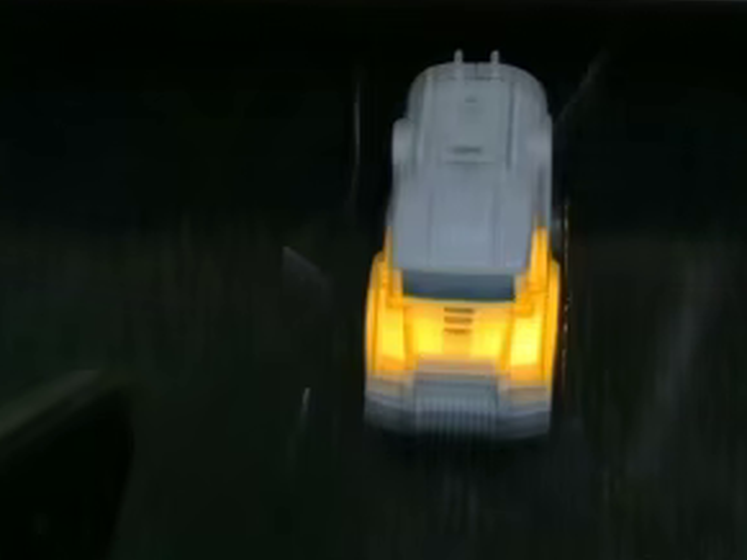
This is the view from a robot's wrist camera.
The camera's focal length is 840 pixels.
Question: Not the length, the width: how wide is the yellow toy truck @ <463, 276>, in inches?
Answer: About 2.0 in.

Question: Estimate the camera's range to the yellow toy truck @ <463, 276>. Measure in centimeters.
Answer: About 23.4 cm.

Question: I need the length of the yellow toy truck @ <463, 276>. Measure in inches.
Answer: About 4.7 in.

